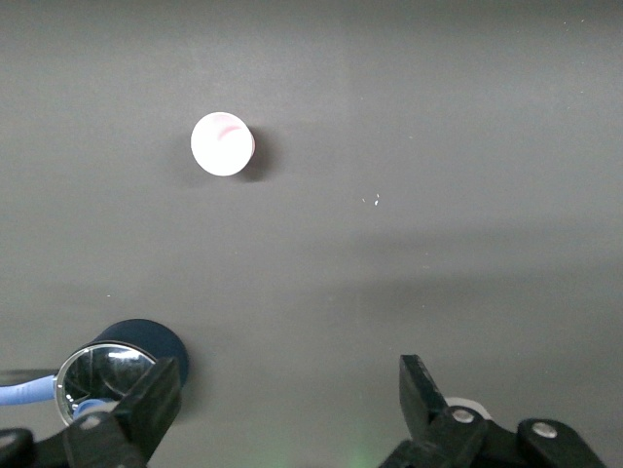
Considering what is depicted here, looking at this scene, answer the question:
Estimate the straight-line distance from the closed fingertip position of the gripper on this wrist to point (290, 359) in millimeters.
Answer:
479

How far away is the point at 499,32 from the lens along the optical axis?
1.642 ft

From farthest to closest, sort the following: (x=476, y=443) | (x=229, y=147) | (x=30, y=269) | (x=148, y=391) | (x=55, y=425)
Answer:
(x=55, y=425), (x=30, y=269), (x=229, y=147), (x=148, y=391), (x=476, y=443)

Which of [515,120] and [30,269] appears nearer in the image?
[515,120]

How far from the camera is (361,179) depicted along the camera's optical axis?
55.1 cm

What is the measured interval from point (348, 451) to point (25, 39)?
806 millimetres

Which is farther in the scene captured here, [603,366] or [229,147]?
[603,366]

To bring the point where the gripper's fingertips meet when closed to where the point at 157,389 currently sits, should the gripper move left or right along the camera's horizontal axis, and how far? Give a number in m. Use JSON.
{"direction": "left", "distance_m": 0.044}

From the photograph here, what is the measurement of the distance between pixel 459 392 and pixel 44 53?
2.661 ft

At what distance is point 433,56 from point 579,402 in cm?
61.1

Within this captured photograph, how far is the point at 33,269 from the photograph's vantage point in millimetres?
589

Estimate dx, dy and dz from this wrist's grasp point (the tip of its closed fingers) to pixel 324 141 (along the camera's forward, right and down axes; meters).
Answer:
(0.375, 0.024, -0.199)

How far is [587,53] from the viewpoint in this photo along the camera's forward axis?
19.89 inches

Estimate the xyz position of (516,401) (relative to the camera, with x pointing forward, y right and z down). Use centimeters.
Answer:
(63.5, 34.2, 27.7)

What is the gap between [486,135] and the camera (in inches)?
20.98

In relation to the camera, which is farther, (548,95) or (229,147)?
(548,95)

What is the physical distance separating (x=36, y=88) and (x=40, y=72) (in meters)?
0.022

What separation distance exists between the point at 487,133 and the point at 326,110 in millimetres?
230

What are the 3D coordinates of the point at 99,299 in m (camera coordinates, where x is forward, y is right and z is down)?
(0.600, -0.344, 0.099)

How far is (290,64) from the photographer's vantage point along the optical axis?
51.4cm

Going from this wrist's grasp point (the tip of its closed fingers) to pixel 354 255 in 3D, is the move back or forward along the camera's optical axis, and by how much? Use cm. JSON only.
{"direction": "forward", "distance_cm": 41.5}

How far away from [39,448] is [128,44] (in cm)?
55.0

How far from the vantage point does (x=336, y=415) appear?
646 mm

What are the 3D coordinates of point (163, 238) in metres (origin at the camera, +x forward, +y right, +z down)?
(0.575, -0.232, 0.001)

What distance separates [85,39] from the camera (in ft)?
1.672

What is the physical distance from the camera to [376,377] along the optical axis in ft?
2.059

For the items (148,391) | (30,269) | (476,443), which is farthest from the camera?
(30,269)
